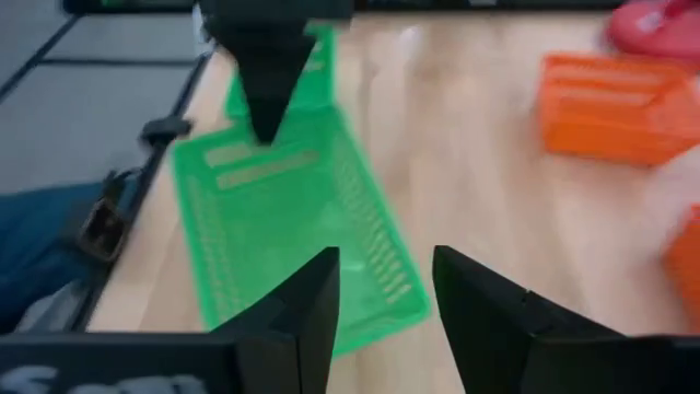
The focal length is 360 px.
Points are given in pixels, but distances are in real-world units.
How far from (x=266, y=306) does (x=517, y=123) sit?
42.7 centimetres

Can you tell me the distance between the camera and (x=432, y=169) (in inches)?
15.04

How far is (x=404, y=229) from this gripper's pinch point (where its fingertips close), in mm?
235

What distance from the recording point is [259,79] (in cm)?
20.0

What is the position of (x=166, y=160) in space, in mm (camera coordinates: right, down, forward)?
(-211, -45, 403)

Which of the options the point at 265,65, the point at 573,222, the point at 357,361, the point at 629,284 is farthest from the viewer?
the point at 573,222

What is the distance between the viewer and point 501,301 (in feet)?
0.229

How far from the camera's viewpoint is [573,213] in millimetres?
345

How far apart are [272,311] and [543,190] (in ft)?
1.195

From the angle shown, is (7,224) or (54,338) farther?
(7,224)

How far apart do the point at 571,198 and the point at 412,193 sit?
0.159m

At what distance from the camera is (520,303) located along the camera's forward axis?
69mm

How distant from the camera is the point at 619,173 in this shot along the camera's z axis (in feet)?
1.220

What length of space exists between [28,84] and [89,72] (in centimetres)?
30.1

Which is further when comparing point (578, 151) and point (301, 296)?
point (578, 151)

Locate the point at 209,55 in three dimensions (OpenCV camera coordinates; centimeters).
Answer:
(-21.2, -21.3, 52.3)

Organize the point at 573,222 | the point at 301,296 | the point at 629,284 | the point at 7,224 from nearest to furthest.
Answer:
the point at 301,296
the point at 629,284
the point at 573,222
the point at 7,224

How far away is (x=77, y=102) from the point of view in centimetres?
179.8

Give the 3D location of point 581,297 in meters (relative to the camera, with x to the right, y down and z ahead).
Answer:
(0.193, 0.082, 0.298)

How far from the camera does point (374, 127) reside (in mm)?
422

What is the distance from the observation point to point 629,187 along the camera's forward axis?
36.1 cm

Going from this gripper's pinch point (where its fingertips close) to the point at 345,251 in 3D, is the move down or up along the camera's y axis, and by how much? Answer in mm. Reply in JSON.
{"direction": "down", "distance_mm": 27}

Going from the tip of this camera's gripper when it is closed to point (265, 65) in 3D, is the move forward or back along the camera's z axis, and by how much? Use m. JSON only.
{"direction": "forward", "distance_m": 0.089}

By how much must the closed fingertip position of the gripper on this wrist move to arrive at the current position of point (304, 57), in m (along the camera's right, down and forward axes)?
(-0.037, -0.097, 0.088)

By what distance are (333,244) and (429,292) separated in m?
0.094

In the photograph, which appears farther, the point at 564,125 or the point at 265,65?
the point at 564,125

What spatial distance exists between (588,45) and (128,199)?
0.633 metres
